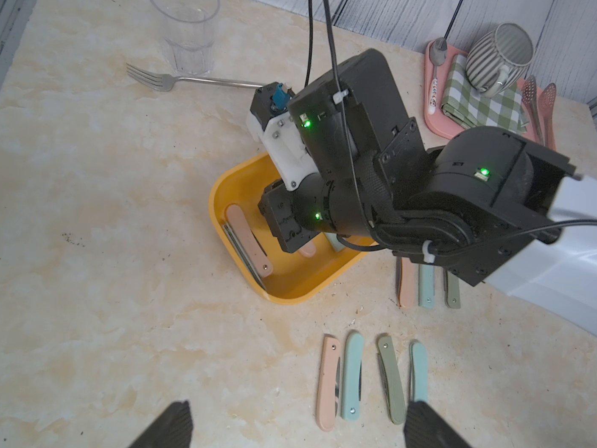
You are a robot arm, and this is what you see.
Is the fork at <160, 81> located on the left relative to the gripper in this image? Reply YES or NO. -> YES.
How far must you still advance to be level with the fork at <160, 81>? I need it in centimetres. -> 38.9cm.
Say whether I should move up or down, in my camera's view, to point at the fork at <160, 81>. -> Up.
